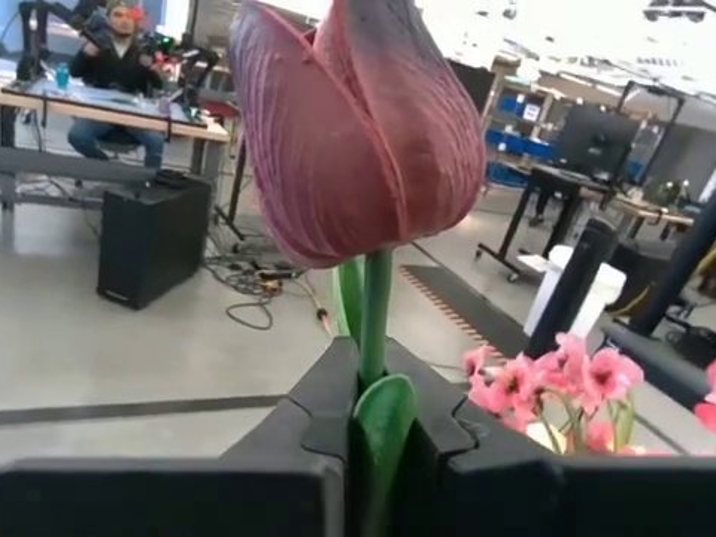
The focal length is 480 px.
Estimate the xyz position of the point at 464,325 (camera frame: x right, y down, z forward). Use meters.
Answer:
(0.779, 0.426, 3.652)

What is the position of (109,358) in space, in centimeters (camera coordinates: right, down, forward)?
(-108.0, 39.2, 200.4)

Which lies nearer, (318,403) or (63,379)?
(318,403)

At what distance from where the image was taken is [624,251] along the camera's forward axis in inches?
157.77

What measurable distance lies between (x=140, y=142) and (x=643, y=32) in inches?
177.47

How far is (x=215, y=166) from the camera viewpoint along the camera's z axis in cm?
296.7

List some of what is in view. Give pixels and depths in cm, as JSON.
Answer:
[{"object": "person", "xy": [112, 67], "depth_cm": 291.0}, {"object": "dark-red tulip-like flower", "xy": [351, 126], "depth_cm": 7.5}]

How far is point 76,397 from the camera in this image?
174.8 cm

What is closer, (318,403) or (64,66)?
(318,403)

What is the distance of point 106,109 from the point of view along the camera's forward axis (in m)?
2.476

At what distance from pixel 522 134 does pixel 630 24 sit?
4.197 feet

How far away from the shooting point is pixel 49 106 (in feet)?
7.675

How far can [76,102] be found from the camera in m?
2.446

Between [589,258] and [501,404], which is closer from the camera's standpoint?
[501,404]

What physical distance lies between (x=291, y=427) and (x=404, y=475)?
0.020 m

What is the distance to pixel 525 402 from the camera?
251 millimetres

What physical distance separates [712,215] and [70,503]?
118.5cm

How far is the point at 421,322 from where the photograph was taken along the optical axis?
3.524 metres
